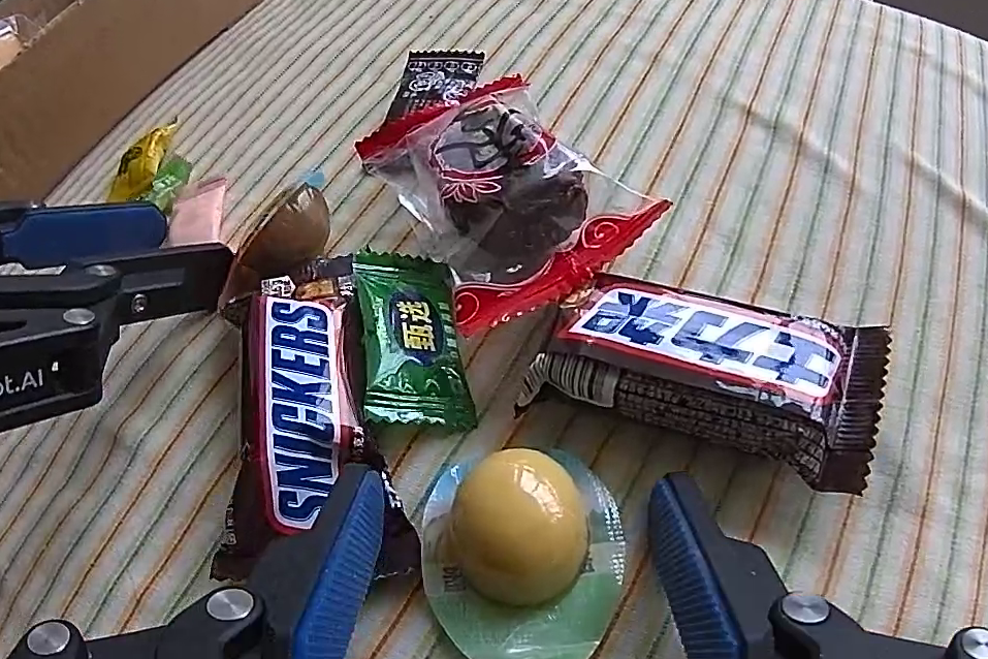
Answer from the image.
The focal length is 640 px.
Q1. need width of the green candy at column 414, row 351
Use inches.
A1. 0.9 in

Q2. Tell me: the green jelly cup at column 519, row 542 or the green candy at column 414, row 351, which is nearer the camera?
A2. the green jelly cup

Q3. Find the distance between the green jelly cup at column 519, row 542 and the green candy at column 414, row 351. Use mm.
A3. 53 mm

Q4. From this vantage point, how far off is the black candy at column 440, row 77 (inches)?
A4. 7.9 in

